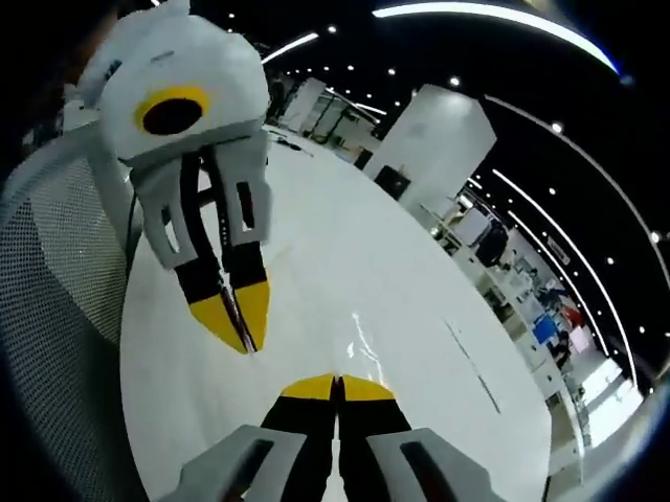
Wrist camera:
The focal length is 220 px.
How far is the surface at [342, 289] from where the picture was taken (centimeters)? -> 35.7
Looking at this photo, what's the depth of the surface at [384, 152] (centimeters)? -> 262.6
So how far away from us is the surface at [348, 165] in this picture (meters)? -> 1.414
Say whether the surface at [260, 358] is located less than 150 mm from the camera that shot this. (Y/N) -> N
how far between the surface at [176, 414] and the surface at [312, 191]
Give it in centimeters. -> 61.8
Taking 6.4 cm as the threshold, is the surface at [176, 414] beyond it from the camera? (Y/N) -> Y
